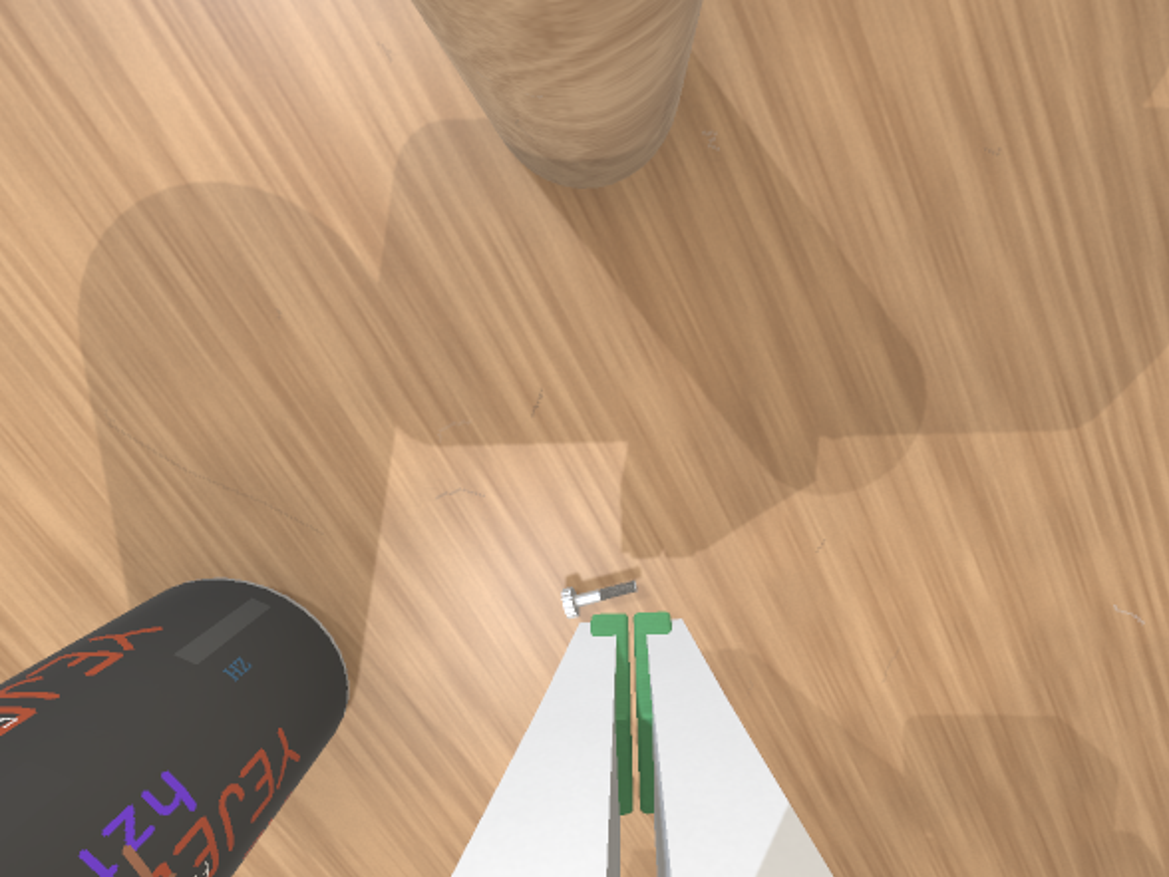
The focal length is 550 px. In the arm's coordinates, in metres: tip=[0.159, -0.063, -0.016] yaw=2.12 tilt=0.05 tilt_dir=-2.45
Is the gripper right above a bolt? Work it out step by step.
Bolt: at (593, 597)
Spot straight below the gripper: (630, 591)
Offset right in the image ≈ -0.009 m
Offset up in the image ≈ -0.001 m
Image right, in the arm's axes = (cos(yaw), sin(yaw)) = (cos(2.12), sin(2.12)) = (-0.522, 0.853)
Image up, in the arm's axes = (-sin(yaw), cos(yaw)) = (-0.853, -0.522)
Move = offset right × image right + offset up × image up = -0.009 × (-0.522, 0.853) + (-0.001) × (-0.853, -0.522) = (0.006, -0.007) m
New position = tip + move = (0.159, -0.063) + (0.006, -0.007) = (0.165, -0.070) m
Distance to move = √(0.006² + (-0.007)²) = 0.009 m
Lined up (within 0.02 m)? 0.009 < 0.02, so yes
